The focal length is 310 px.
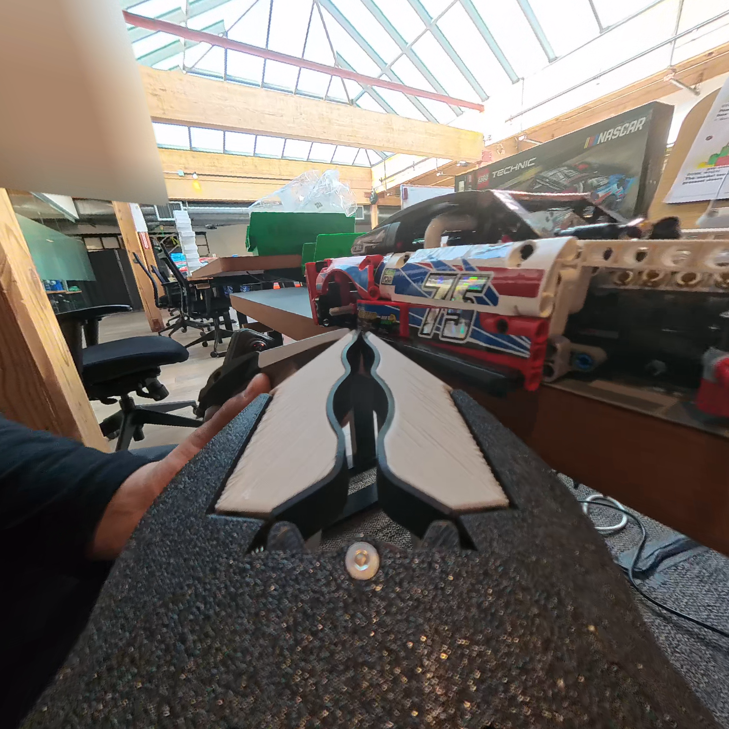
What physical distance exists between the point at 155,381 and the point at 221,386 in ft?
4.401

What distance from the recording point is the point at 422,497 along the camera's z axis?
0.218 feet

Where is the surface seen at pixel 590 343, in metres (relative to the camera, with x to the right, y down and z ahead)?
(0.079, -0.007, 0.107)

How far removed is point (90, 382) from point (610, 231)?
1.346 metres

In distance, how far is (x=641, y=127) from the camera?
0.516m

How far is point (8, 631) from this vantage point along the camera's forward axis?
0.582 feet

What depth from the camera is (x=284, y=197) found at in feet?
2.605

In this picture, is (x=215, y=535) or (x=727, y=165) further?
(x=727, y=165)

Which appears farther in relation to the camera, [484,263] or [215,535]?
[484,263]

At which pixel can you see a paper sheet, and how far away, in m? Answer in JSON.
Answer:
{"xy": [702, 158], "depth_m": 0.455}

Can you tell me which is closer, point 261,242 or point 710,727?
point 710,727

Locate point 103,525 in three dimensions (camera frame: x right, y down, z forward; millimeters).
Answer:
(-173, 107, 203)

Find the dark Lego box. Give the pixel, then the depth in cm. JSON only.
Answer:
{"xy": [560, 161], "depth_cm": 63.7}

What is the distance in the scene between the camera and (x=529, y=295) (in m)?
0.091

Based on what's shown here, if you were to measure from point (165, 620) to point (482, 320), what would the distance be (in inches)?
4.26

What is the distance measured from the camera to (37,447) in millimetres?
227

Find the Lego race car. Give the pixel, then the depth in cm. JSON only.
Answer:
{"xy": [453, 300], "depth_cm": 11.8}

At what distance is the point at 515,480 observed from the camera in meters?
0.070

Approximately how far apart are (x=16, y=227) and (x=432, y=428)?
99.3 cm

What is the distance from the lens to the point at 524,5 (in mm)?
4758
